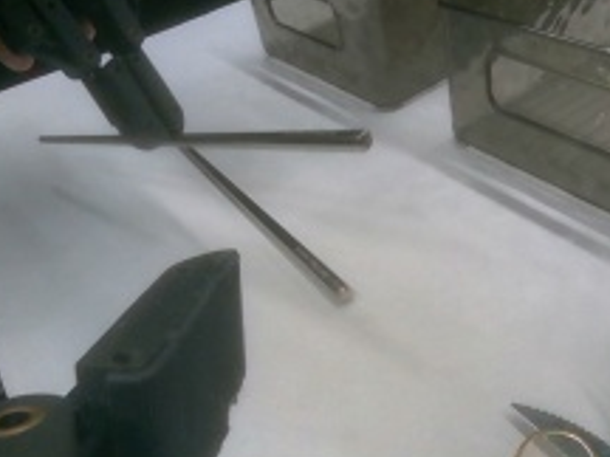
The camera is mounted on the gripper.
**From the camera, how far is the knife blade located at (591, 452)? Use a full sentence.**
From the lens, the knife blade located at (591, 452) is about 17.4 centimeters away.

**Does the point at (515, 26) sit beyond the 33 centimeters mark from the camera? Write 1 for yes and 0 for no.**
0

**The point at (300, 359) is how far from the camera? Use a full sentence.**
The z-distance from the camera to the point at (300, 359) is 23.9 centimeters.

**The point at (295, 280) — depth? Use a full sentence.**
From where the picture was taken, the point at (295, 280) is about 27.4 centimeters away.

**the point at (450, 176) further from lens than the point at (221, 18)
Write 1 for yes and 0 for no.**
0

**Give the depth of the point at (235, 167) relative to the camera. Use a full sentence.**
The z-distance from the camera to the point at (235, 167) is 36.0 centimeters.

**What's the depth to the point at (136, 29)? Use a full sentence.**
The camera depth at the point at (136, 29) is 29.6 centimeters.

